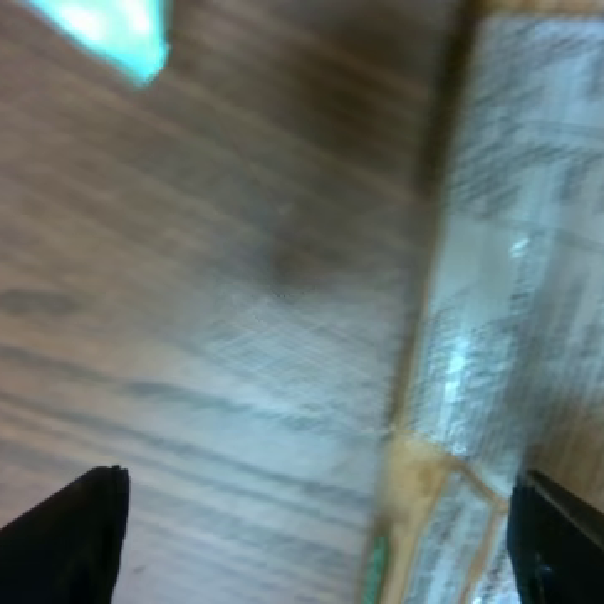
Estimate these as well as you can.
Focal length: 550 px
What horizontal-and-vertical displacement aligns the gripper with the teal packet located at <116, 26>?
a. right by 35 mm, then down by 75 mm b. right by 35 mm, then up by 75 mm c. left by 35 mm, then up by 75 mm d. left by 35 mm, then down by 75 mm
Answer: c
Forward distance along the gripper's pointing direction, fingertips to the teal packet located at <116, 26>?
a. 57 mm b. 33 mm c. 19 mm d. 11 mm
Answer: b
